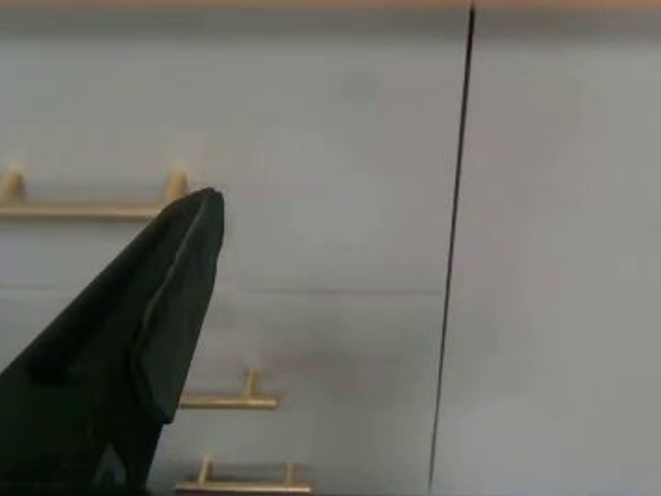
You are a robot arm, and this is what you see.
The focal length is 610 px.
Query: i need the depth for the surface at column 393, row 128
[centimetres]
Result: 32.8
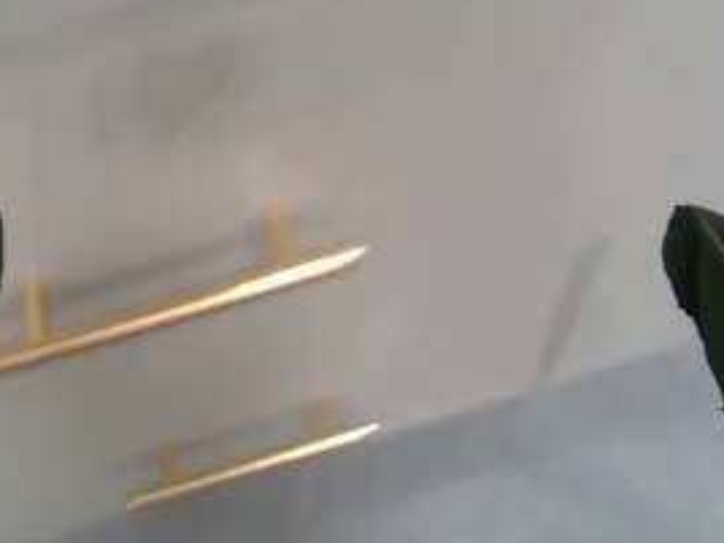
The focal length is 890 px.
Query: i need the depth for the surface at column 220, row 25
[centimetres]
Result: 28.0
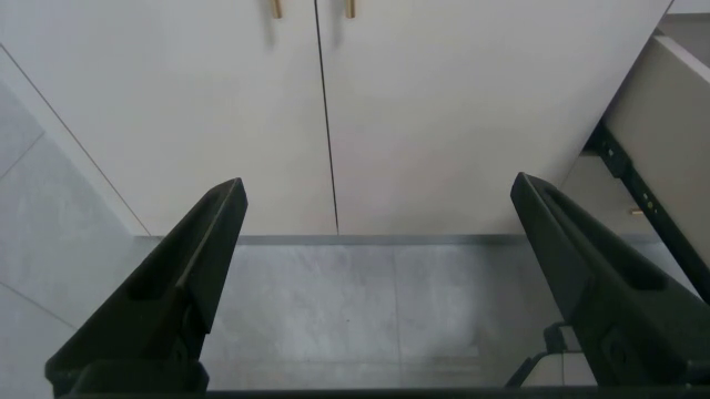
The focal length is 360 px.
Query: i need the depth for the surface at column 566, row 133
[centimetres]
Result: 57.9
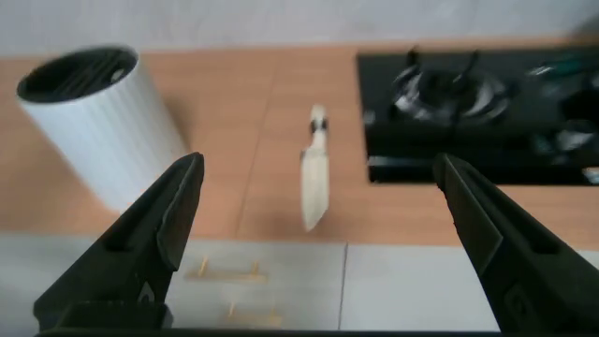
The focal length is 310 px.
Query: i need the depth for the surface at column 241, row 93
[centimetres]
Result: 70.2
